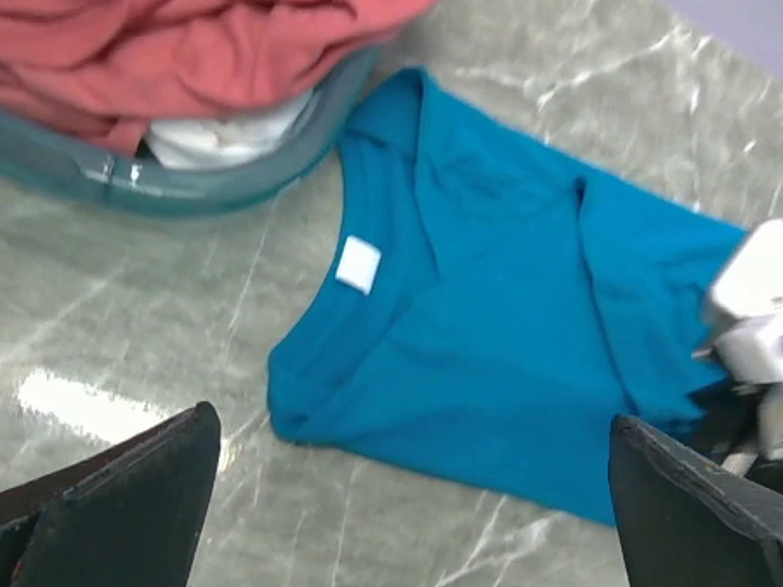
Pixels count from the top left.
Side of the teal plastic basket seen at (96, 178) the gripper is on (as seen in the image): right
The teal plastic basket seen at (96, 178) sits, compared with the white cloth seen at (224, 138), to the left in the photo.
